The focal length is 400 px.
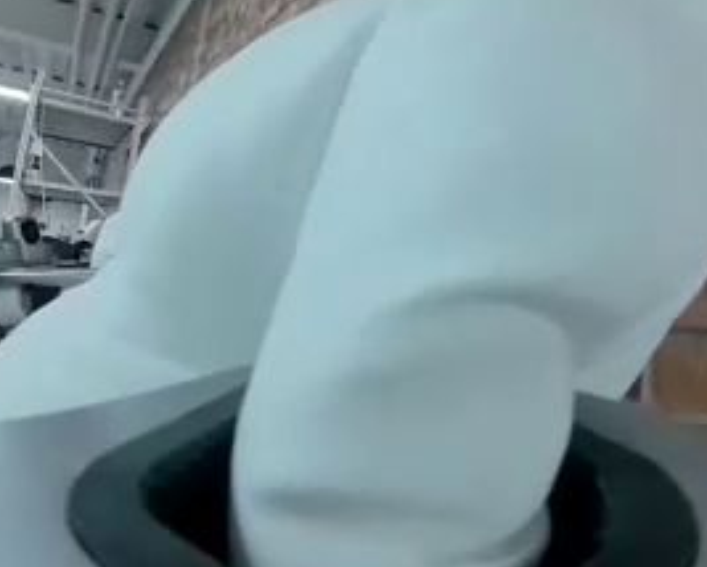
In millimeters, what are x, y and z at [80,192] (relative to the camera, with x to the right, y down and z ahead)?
(-1436, -408, 1864)

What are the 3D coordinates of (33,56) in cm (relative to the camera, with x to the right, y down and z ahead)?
(-297.8, -184.1, 272.6)

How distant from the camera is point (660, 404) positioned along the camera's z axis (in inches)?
10.36

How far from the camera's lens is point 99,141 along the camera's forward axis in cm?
238.6

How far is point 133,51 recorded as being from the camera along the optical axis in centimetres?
275.6

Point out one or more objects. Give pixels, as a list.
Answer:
- cushion (435, 205)

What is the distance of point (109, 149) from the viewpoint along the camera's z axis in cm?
255.3

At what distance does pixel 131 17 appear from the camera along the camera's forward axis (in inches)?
76.45

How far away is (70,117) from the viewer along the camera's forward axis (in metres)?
1.880

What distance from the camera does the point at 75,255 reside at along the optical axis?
1.505 m

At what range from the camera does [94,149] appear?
2.537 meters
